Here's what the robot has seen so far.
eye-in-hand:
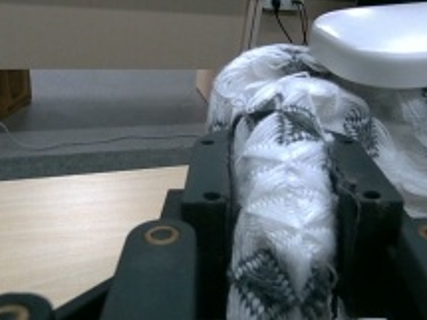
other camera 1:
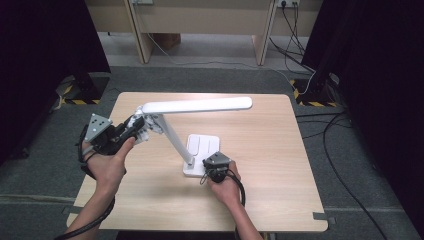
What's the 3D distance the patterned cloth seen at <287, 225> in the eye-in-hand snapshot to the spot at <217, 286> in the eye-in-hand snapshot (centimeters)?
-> 1.8 centimeters
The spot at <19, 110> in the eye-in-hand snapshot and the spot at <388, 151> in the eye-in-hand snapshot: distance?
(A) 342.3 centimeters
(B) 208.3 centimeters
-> B
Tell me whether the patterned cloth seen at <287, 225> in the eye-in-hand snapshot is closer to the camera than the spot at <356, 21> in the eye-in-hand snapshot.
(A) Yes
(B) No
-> A
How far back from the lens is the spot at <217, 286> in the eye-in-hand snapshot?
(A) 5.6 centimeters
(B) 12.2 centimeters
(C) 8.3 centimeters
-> C
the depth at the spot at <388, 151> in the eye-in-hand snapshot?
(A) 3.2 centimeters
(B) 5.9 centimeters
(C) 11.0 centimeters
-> C
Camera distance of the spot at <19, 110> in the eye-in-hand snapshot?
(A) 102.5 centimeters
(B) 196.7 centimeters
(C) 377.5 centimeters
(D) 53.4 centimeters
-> B
